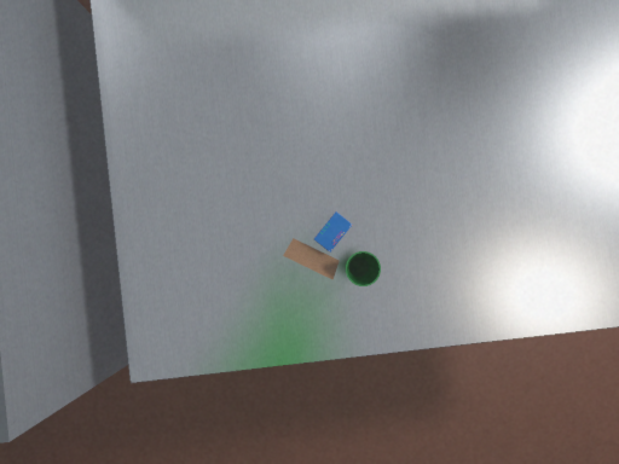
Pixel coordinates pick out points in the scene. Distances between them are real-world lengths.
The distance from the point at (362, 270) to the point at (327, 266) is 88 millimeters.
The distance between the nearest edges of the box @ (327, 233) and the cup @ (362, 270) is 40 millimeters.
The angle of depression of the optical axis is 88°.
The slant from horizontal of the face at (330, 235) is 0°.
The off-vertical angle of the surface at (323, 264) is 24°.
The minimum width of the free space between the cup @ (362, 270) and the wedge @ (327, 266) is 18 millimeters.
